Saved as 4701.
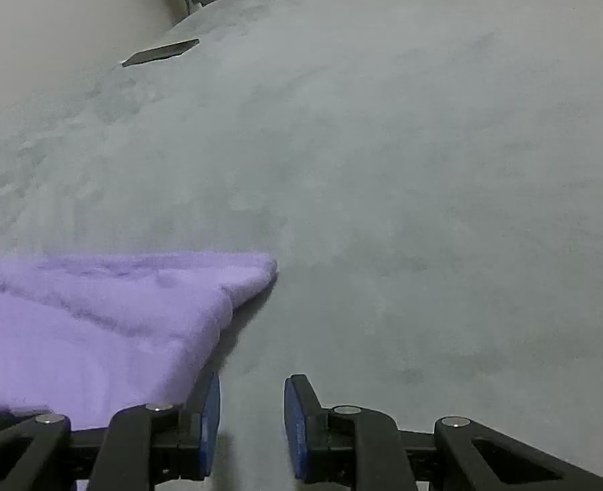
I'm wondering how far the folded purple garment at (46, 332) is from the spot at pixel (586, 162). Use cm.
32.6
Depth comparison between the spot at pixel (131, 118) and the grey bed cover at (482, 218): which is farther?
spot at pixel (131, 118)
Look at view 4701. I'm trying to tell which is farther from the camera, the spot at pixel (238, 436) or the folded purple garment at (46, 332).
folded purple garment at (46, 332)
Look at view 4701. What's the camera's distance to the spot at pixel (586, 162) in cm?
26.3
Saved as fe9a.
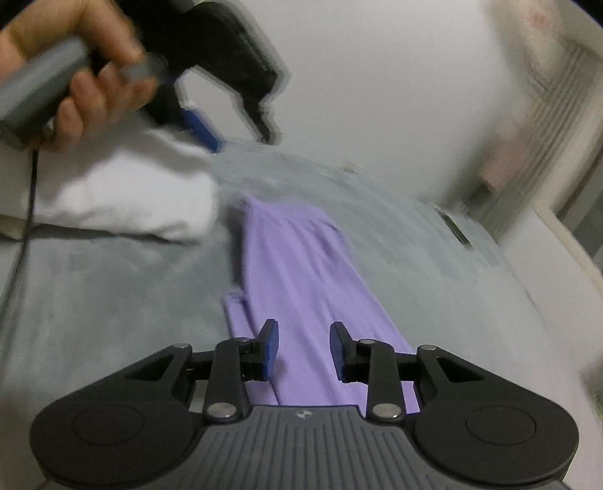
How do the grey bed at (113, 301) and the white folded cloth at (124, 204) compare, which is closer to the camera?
grey bed
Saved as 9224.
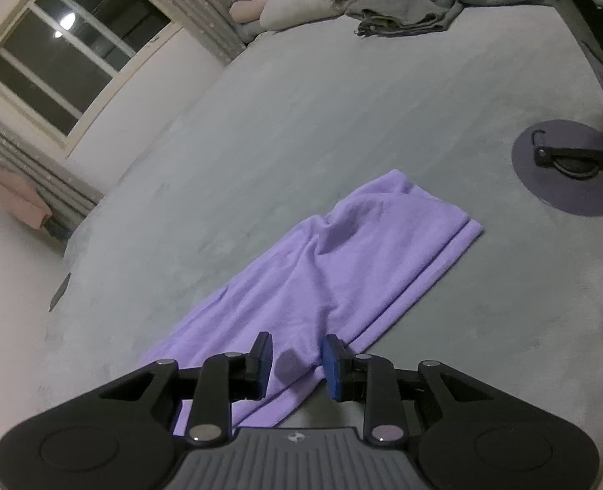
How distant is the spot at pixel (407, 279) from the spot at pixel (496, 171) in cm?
9.4
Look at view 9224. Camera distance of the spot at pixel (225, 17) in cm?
183.1
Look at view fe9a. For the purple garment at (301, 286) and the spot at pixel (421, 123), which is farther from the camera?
spot at pixel (421, 123)
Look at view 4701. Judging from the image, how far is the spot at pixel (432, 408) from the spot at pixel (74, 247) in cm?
28.1
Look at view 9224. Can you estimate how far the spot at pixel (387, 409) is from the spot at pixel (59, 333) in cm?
88.2
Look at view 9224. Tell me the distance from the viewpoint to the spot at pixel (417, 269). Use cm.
15.6
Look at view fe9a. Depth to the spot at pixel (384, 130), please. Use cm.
136.8
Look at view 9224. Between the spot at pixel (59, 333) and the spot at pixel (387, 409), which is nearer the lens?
spot at pixel (387, 409)
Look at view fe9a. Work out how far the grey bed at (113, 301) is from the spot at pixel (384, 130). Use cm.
153.3
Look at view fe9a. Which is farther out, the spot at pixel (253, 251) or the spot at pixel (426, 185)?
spot at pixel (426, 185)
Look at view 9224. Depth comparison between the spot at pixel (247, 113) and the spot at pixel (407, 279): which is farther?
spot at pixel (247, 113)
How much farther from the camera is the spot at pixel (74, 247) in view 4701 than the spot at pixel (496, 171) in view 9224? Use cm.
17.6
